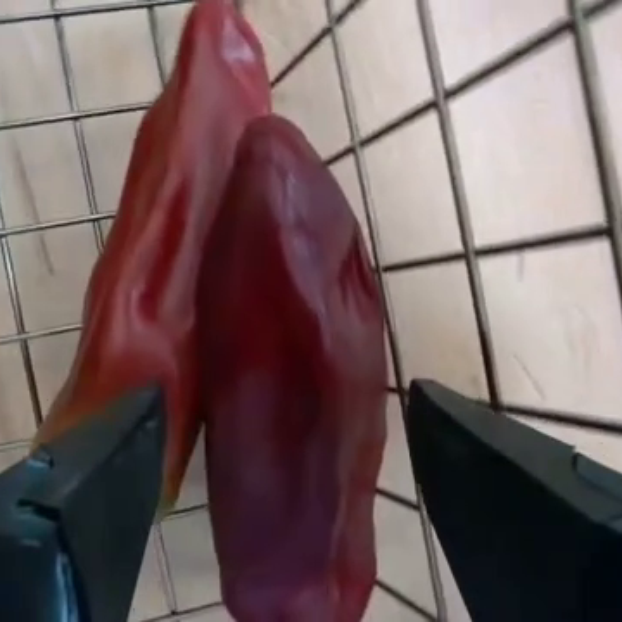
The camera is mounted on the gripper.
**Question:** Lining up with the dark red pepper at (291, 337) — what's the left/right and up/down move for the gripper?
**Answer:** 0.1 cm to the left / 1.3 cm up

**Question:** Compute the depth of the dark red pepper at (291, 337) in camera coordinates.
**Answer:** about 10.7 cm

